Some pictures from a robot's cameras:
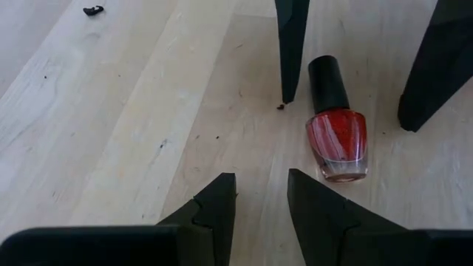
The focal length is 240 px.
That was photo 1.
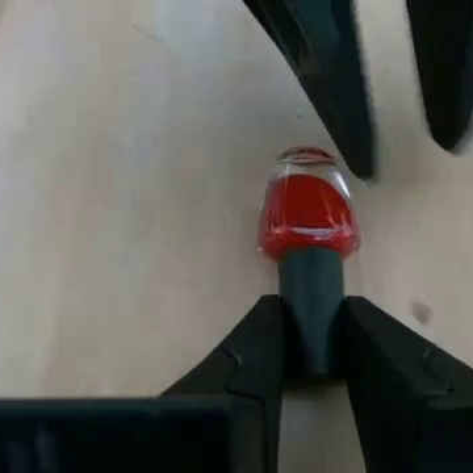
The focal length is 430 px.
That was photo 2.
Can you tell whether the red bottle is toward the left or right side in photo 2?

right

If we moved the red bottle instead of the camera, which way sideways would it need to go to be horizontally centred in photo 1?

left

